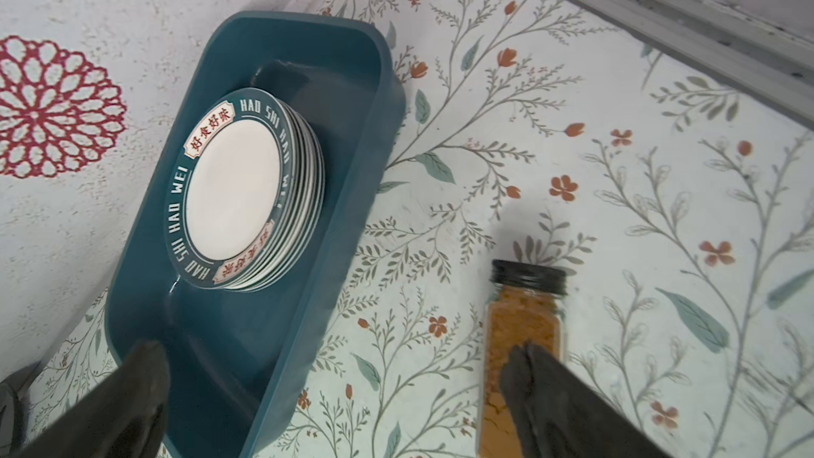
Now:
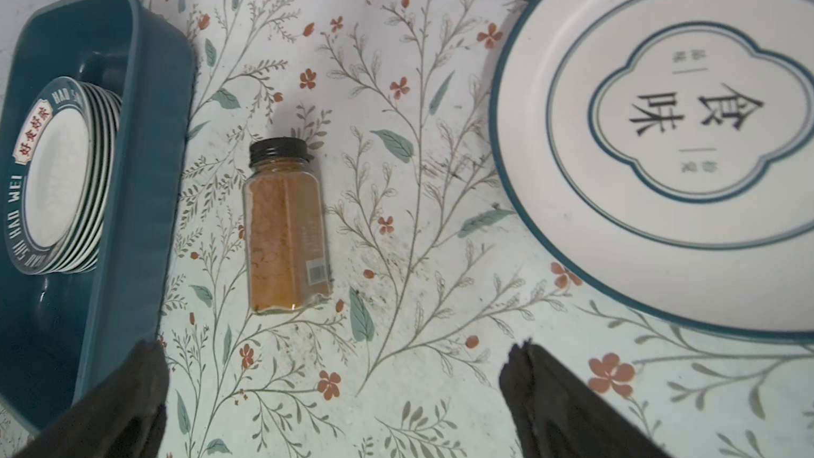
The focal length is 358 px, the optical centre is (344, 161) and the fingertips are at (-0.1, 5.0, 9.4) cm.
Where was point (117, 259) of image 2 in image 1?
[301, 320]
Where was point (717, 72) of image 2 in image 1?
out of view
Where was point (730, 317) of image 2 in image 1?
out of view
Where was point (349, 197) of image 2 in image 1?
[607, 355]
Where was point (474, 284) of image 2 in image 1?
out of view
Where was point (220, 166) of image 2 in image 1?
[415, 239]
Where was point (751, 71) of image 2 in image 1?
out of view
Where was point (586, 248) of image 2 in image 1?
out of view
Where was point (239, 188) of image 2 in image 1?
[438, 275]
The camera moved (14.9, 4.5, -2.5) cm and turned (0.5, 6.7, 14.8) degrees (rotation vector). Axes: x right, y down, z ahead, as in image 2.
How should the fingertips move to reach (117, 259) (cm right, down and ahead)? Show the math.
Match in image 1: (301, 320)
Lens distortion: small
Corrected for the turn = (301, 320) rotated by (-0.5, -6.7, -14.8) degrees = (302, 337)
Disparity in x = 302 − 117 = 185 px
Pixels from centre = 302 − 344 = -42 px
Depth = (focal length × move right − pixels from centre × move ahead) ÷ disparity = (358 × 14.9 − (-42) × (-2.5)) ÷ 185 = (5334.2 − 105) ÷ 185 = 5229.2 ÷ 185 = 28.3 cm
Right of the camera ≈ -18.0 cm
Down from the camera ≈ 7.3 cm
From the fingertips = (right, down, depth) − fingertips = (-18.0, 7.3, 28.3) − (-0.1, 5.0, 9.4) = (-17.9, 2.3, 18.9) cm
If I closed now, would that point be between the fingertips? no
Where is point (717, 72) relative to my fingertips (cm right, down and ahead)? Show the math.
Match in image 1: out of view, so can't triangulate
Estimated depth ≈ 16.3 cm
Right of the camera ≈ 17.1 cm
Down from the camera ≈ -3.8 cm
From the fingertips = (right, down, depth) − fingertips = (17.1, -3.8, 16.3) − (-0.1, 5.0, 9.4) = (17.2, -8.8, 6.9) cm
If I closed now, would that point be between the fingertips? no
